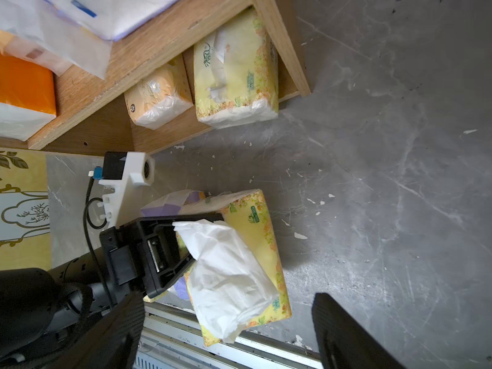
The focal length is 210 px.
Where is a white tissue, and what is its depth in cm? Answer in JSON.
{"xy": [233, 291], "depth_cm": 15.4}
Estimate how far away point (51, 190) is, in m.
0.599
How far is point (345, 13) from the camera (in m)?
0.239
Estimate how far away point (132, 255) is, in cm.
18.0
